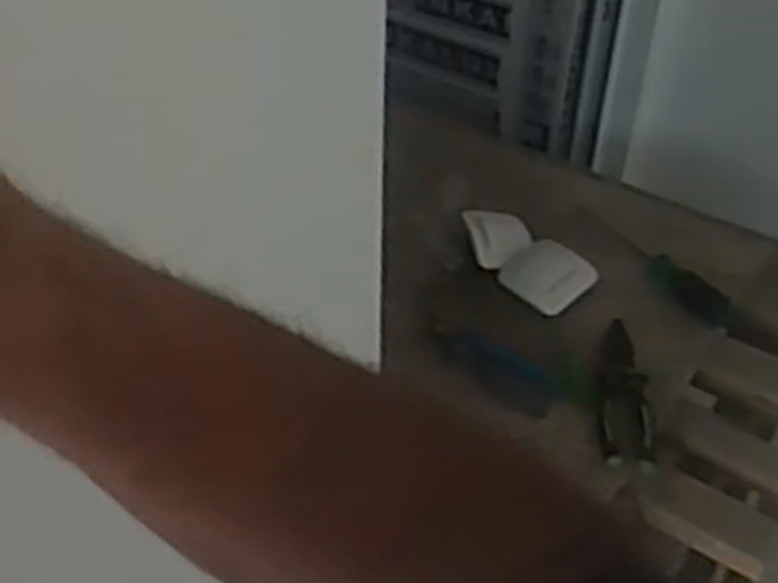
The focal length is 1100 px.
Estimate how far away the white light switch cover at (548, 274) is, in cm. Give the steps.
Edges: (516, 253), (579, 299)
Real size parallel to the image plane: about 8.3 cm
Size in pixels = sqrt((579 - 516)^2 + (299 - 253)^2) = 78 px
Distance from the camera = focal length * real size / size in pixels = 1100 * 8.3 / 78 = 117.1 cm
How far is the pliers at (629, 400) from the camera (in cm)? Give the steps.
Edges: (615, 319), (628, 464)
Real size parallel to the image plane: about 13.8 cm
Size in pixels = sqrt((628 - 615)^2 + (464 - 319)^2) = 146 px
Distance from the camera = focal length * real size / size in pixels = 1100 * 13.8 / 146 = 104.0 cm
